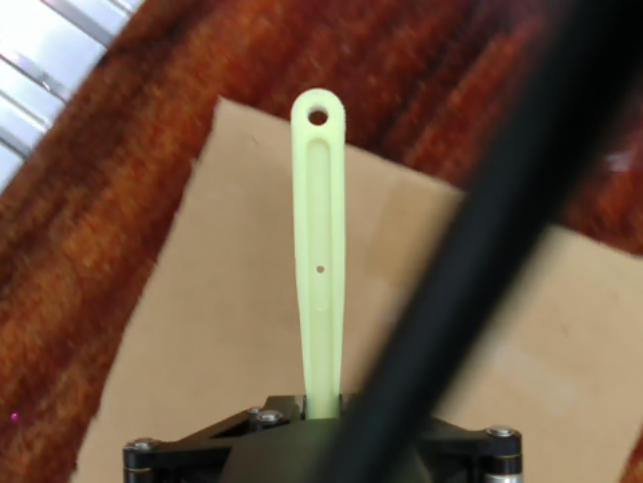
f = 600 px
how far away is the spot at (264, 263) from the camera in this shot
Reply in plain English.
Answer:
The camera sees the spot at (264, 263) at a depth of 34.0 cm.
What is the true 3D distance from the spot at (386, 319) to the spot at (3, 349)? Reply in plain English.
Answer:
The direct distance between the spot at (386, 319) and the spot at (3, 349) works out to 21.7 cm.
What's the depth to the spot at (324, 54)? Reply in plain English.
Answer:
The depth of the spot at (324, 54) is 34.3 cm.
